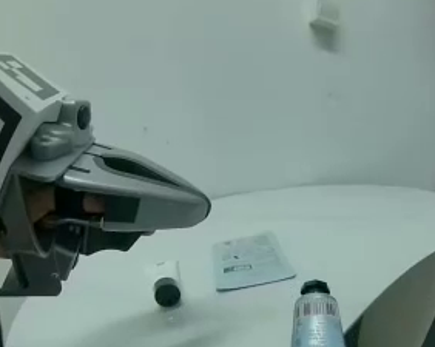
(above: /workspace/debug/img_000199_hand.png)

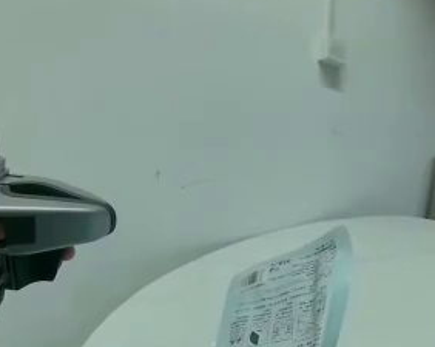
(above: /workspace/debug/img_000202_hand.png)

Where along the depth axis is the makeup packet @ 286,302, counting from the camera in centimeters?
12.2
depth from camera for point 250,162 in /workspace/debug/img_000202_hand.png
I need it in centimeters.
67.5
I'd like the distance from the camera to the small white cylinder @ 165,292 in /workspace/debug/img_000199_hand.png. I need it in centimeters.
28.2
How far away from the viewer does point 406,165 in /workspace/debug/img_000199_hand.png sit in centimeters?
89.1
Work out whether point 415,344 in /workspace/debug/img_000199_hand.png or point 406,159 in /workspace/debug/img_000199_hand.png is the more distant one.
point 406,159 in /workspace/debug/img_000199_hand.png
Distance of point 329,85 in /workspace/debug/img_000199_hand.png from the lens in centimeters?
75.7
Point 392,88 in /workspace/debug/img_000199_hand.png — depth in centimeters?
80.4
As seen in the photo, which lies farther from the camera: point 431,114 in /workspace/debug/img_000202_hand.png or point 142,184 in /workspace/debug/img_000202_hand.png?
point 431,114 in /workspace/debug/img_000202_hand.png
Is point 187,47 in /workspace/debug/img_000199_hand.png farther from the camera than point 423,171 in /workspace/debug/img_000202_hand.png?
no
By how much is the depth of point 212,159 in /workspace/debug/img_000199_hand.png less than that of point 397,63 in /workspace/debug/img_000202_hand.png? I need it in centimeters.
12.7
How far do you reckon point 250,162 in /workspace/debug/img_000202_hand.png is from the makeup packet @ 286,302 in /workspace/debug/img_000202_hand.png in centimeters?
56.6
